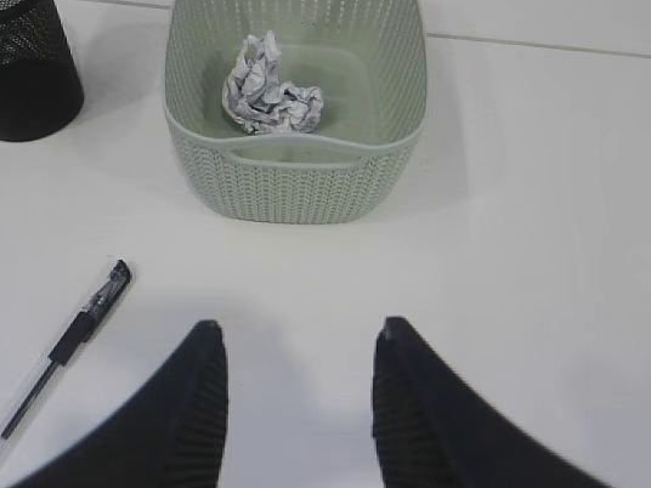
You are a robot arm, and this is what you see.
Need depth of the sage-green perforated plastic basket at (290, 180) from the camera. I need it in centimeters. 32.9
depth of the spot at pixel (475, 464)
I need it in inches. 2.8
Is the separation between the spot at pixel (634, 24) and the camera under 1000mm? Yes
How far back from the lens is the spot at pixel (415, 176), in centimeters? 42.0
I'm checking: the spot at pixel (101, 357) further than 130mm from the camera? Yes
